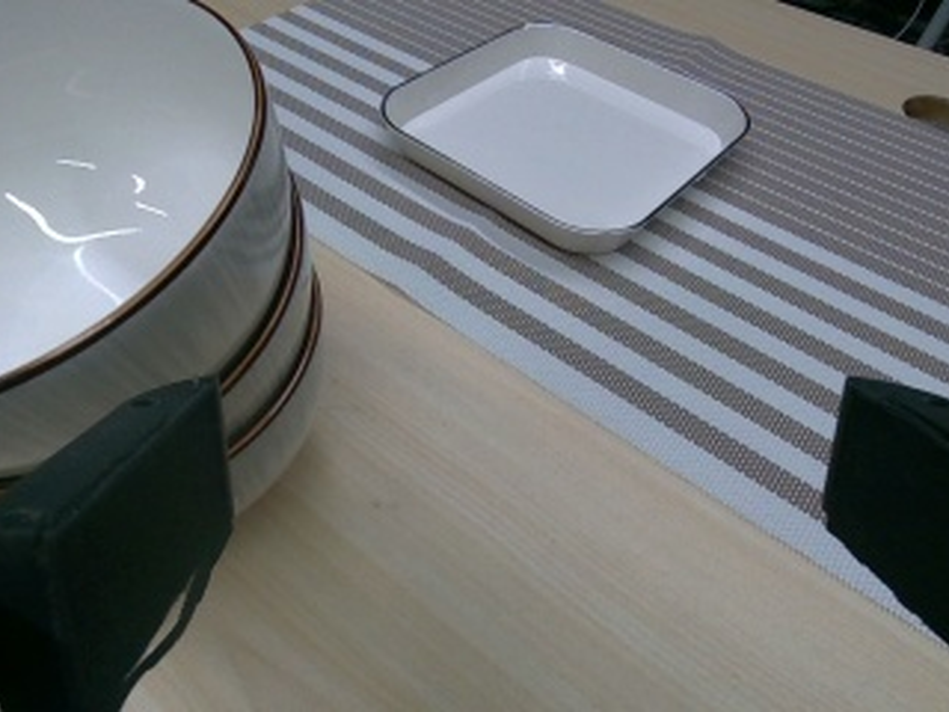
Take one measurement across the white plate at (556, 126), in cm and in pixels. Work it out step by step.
Actual span ≈ 14.6 cm
Opposite edges: (436, 67), (680, 189)
Span in the image = √((680 - 436)² + (189 - 67)²) = 273 px
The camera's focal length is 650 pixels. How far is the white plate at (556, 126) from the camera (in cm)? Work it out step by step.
Distance from the camera = focal length · actual span / span in the image = 650 · 14.6 / 273 = 34.8 cm
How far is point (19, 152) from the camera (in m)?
0.16
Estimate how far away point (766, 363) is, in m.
0.25
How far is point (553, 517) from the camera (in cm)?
20.9
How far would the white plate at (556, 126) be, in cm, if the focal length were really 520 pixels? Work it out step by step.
Distance from the camera = focal length · actual span / span in the image = 520 · 14.6 / 273 = 27.8 cm
